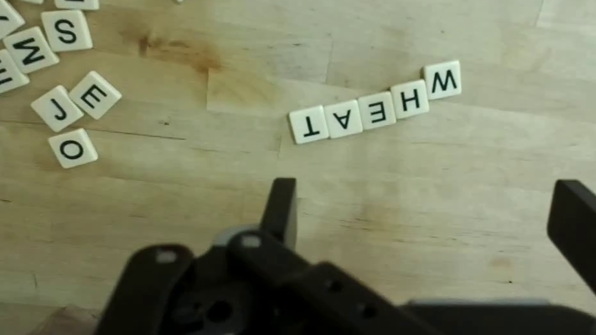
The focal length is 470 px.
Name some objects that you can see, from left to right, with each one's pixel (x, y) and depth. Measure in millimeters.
1. white letter tile: [29, 48]; 225 mm
2. white letter tile: [55, 107]; 237 mm
3. white letter tile: [65, 30]; 223 mm
4. white letter tile: [72, 149]; 245 mm
5. white letter tile: [94, 95]; 236 mm
6. white letter tile: [309, 125]; 253 mm
7. white letter tile: [343, 119]; 253 mm
8. white letter tile: [377, 110]; 253 mm
9. white letter tile: [410, 99]; 252 mm

